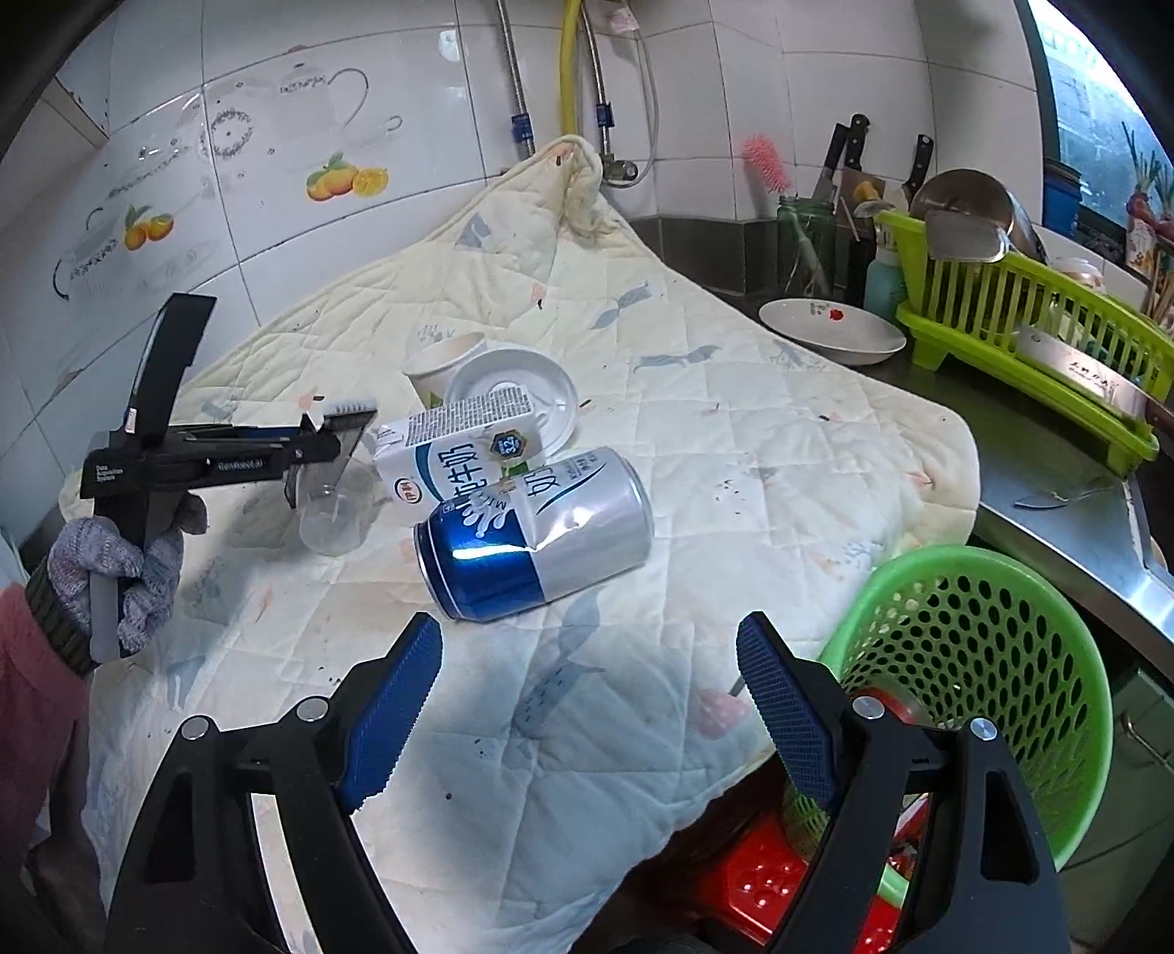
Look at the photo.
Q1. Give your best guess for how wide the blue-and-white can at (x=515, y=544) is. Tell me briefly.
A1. Something like 6.4 centimetres.

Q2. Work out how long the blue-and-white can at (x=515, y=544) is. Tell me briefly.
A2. It's about 11.2 centimetres long.

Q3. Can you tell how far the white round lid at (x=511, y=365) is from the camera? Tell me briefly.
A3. I'd estimate 29.7 centimetres.

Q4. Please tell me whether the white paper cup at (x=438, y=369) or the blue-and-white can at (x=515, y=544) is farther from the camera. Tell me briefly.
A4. The white paper cup is further.

